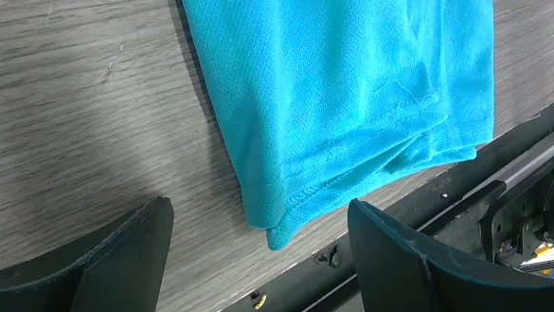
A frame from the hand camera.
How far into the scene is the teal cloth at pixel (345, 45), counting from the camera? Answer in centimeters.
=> Estimated at 17.2 cm.
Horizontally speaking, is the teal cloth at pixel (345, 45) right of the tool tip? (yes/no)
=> Yes.
